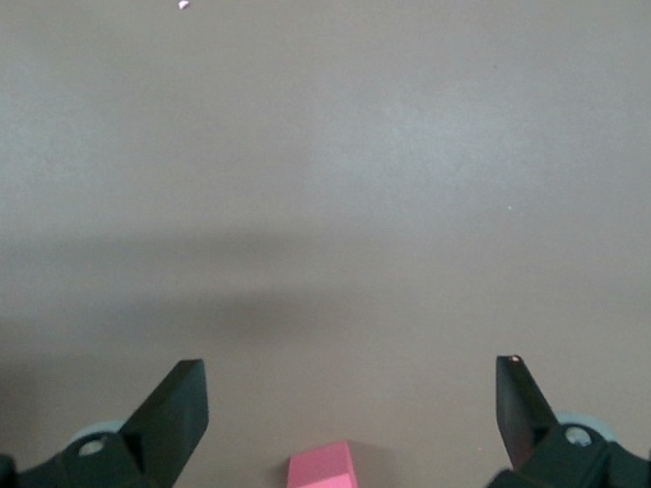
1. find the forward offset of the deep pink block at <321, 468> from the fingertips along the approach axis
Close to 11.1 in.
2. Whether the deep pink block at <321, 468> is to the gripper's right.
no
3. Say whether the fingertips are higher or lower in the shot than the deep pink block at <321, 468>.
The fingertips are higher in the shot.
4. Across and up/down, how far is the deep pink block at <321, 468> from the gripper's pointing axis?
It's 1.9 in left and 9.8 in down.
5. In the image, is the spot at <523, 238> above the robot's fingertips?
Yes.
